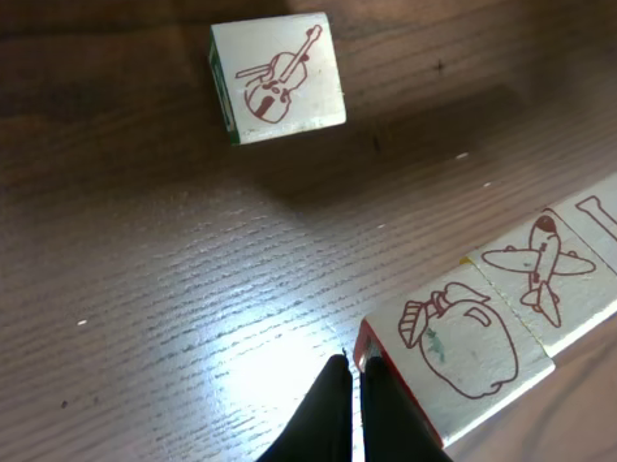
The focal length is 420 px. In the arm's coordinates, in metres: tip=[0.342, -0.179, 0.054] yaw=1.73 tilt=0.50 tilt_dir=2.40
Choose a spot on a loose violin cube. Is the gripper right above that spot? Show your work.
Loose violin cube: pixel (276, 78)
Spot straight below the gripper: (285, 295)
Gap right in the image ≈ -0.009 m
Gap up in the image ≈ 0.069 m
Image right, in the arm's axes = (cos(yaw), sin(yaw)) = (cos(1.73), sin(1.73)) = (-0.159, 0.987)
Image up, in the arm's axes = (-sin(yaw), cos(yaw)) = (-0.987, -0.159)
Move = gap right × image right + gap up × image up = -0.009 × (-0.159, 0.987) + 0.069 × (-0.987, -0.159) = (-0.067, -0.020) m
Target = tip + move = (0.342, -0.179) + (-0.067, -0.020) = (0.275, -0.199) m
Distance to move = √((-0.067)² + (-0.020)²) = 0.070 m
Lined up (within 0.02 m)? 0.070 ≥ 0.02, so no
